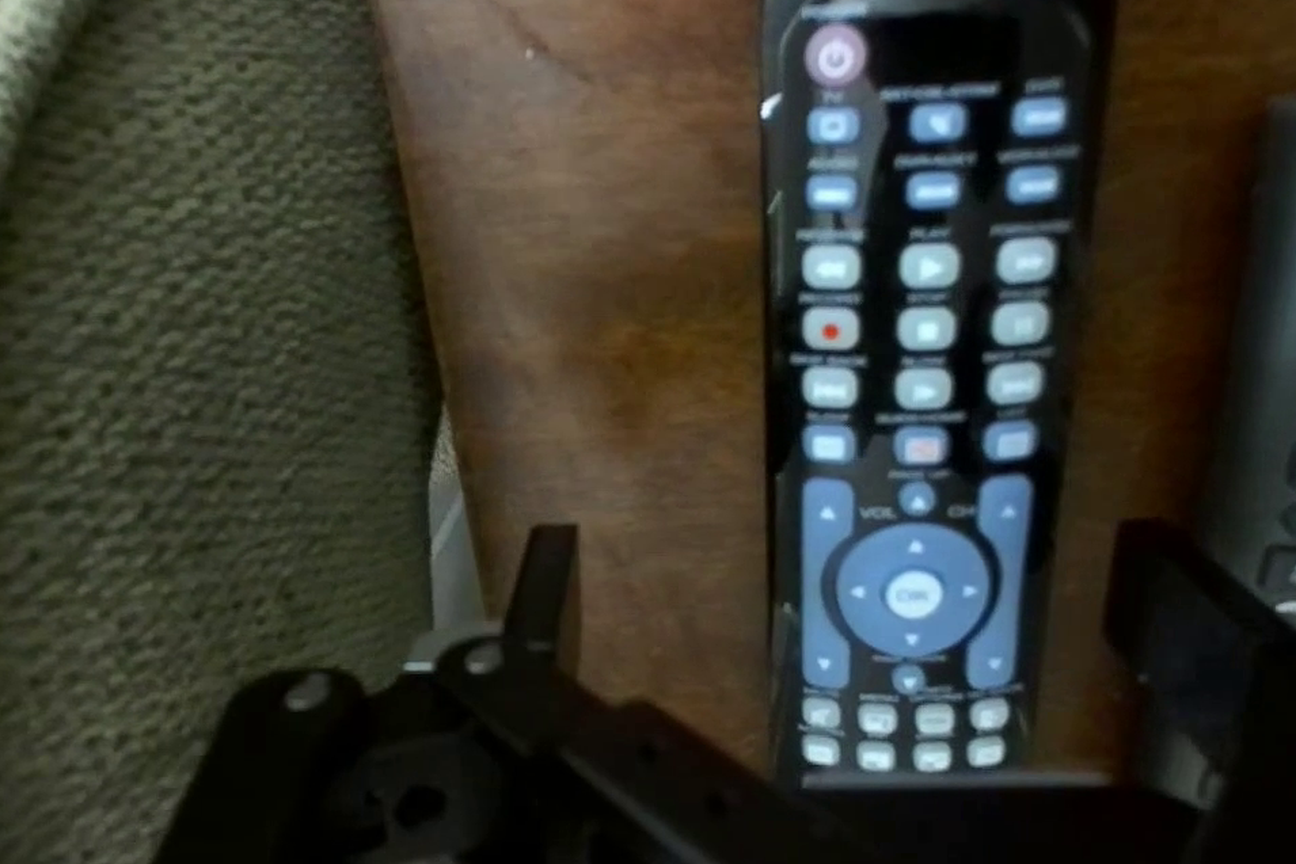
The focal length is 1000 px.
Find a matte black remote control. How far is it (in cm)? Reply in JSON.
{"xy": [937, 30], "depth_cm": 13.6}
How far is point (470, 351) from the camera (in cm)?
18.9
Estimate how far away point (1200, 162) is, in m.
0.164
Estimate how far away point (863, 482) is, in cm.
16.1
